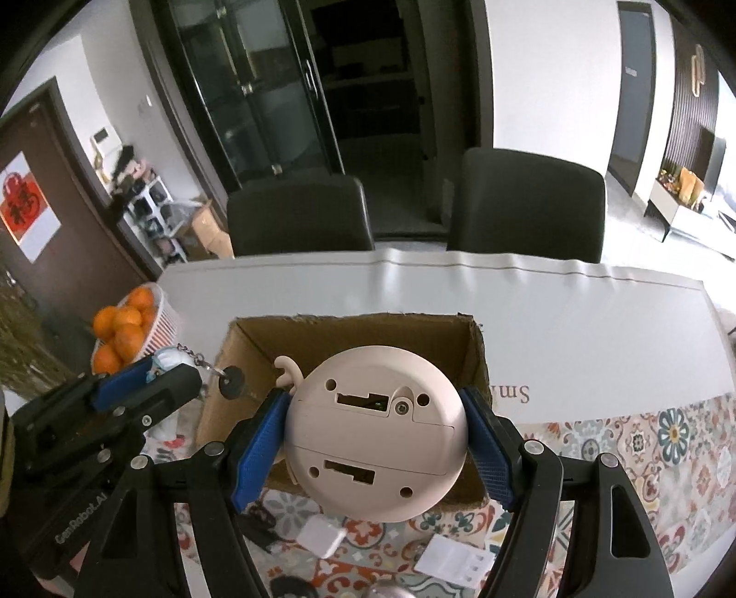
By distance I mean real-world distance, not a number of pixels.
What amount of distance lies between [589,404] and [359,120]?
10.357ft

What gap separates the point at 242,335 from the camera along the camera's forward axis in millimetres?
267

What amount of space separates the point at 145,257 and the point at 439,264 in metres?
2.02

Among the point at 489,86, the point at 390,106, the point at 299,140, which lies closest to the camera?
the point at 489,86

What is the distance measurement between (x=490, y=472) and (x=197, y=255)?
1.97 meters

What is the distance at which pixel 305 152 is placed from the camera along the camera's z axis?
1.25 metres

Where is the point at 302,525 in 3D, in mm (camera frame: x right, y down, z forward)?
(-82, 248, 263)

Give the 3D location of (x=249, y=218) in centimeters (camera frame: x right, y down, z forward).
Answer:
(-28.3, -22.6, 58.2)

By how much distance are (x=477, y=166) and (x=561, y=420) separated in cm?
51.6

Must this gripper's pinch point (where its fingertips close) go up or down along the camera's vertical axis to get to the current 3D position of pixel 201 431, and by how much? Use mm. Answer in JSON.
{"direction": "down", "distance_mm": 61}

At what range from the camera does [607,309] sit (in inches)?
13.81

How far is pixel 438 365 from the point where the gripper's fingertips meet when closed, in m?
0.16

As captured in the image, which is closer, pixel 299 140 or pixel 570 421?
pixel 570 421

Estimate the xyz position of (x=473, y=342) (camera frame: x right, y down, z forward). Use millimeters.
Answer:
(84, 21, 226)

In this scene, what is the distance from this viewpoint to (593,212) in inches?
18.39

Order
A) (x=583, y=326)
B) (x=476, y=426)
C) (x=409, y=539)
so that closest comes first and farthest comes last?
(x=476, y=426) → (x=409, y=539) → (x=583, y=326)

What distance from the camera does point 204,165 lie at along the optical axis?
125.1cm

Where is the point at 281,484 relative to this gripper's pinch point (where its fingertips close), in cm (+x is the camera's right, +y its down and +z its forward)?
(-6.8, 8.7, 4.5)

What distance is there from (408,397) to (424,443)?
1.7 cm

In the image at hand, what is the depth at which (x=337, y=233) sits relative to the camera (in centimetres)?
54.5

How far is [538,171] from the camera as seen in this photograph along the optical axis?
48.2cm

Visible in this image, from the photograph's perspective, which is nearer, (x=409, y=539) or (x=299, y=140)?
(x=409, y=539)

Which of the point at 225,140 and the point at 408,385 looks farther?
the point at 225,140

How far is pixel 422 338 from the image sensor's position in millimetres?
243

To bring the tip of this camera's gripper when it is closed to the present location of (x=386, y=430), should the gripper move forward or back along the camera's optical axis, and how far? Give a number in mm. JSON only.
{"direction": "back", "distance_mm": 39}

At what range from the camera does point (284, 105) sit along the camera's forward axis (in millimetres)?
1031

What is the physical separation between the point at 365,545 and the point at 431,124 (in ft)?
5.01
